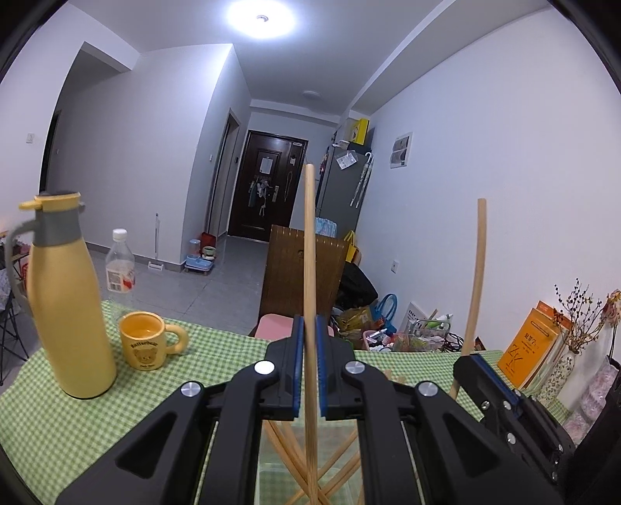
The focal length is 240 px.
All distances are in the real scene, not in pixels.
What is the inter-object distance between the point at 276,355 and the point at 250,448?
45mm

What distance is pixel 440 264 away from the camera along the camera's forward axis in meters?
1.263

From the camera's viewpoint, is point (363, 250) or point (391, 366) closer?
point (391, 366)

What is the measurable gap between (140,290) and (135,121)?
1.925m

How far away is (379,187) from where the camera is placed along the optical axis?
2405 millimetres

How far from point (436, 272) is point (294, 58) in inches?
108.07

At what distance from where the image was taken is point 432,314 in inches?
49.13

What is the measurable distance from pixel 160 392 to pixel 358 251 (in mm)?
2578

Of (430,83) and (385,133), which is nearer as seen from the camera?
(430,83)

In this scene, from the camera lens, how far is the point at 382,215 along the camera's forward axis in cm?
221.6

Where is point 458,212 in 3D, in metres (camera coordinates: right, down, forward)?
(0.864, -0.286, 1.147)

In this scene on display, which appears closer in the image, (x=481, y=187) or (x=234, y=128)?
(x=481, y=187)

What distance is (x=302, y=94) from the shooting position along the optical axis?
3.100 meters

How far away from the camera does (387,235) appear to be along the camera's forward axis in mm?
2057

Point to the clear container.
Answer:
[272, 466]

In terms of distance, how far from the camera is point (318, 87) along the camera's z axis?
2753mm

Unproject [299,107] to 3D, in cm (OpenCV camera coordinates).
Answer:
(-15.4, -283.2, 371.0)

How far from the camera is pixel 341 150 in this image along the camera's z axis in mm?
2725
